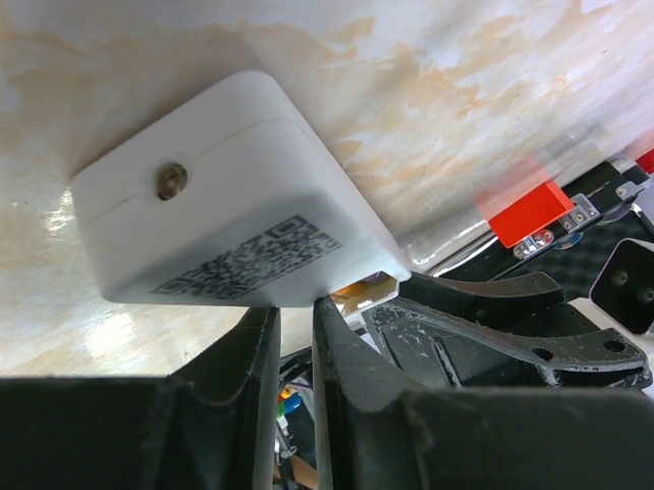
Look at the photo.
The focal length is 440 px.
**What's the depth of point (148, 185) in this frame?**
~5.9 cm

**camera to point (450, 110) distance pls**
~11.6 cm

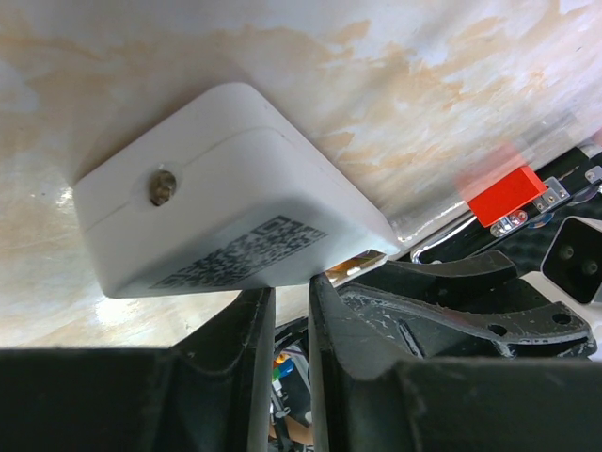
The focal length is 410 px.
**What's the depth of point (577, 208) in this frame?**
~57.6 cm

**camera to point (245, 111) distance pls**
~6.2 cm

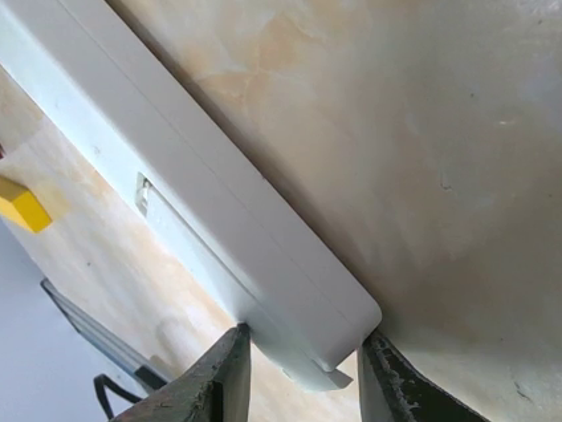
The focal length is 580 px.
**What's the depth of point (265, 173) in this frame?**
~13.6 cm

**camera to point (256, 396) distance pls**
~27.1 cm

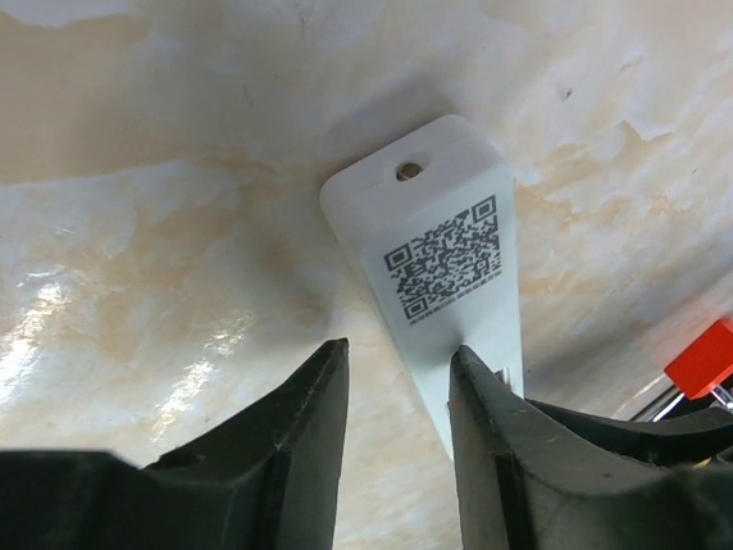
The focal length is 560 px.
**What's the depth of point (592, 149) in this frame?**
~14.8 cm

**camera to point (710, 440) distance pls**
~24.6 cm

